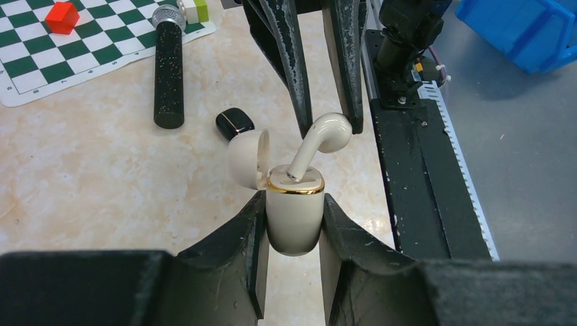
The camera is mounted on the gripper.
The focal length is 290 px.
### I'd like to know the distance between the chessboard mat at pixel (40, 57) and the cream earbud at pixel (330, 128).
21.7in

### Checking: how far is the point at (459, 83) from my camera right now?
21.0in

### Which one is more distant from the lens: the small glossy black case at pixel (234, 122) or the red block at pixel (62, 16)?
The red block

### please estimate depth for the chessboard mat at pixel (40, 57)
17.7in

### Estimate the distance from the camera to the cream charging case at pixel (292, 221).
4.1in

